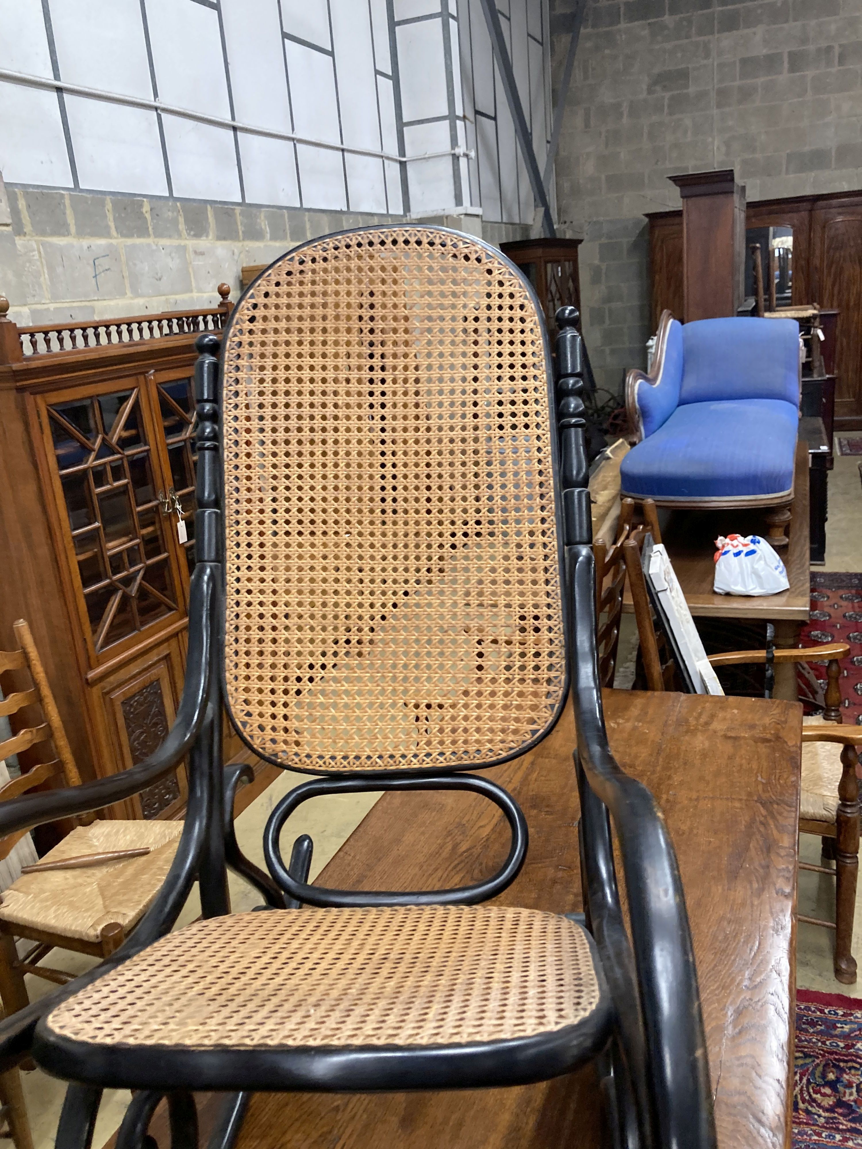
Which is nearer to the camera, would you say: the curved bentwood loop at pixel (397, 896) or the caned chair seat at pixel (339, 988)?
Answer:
the caned chair seat
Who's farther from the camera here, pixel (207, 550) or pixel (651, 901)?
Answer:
pixel (207, 550)
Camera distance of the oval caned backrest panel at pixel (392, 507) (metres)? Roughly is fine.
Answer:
roughly 1.6 m
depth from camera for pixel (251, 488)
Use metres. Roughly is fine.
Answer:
roughly 1.5 m
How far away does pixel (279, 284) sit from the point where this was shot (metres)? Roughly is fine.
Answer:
roughly 1.5 m
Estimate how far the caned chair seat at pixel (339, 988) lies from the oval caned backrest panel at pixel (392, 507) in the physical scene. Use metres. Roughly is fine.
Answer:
roughly 0.6 m
